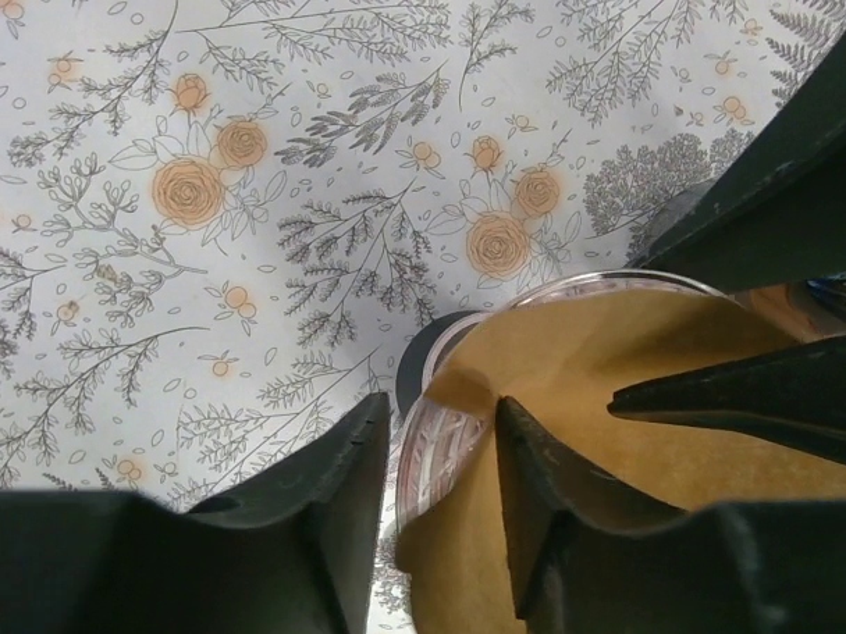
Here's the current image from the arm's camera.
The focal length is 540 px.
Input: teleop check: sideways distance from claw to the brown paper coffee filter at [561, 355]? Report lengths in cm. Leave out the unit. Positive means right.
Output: 3.0
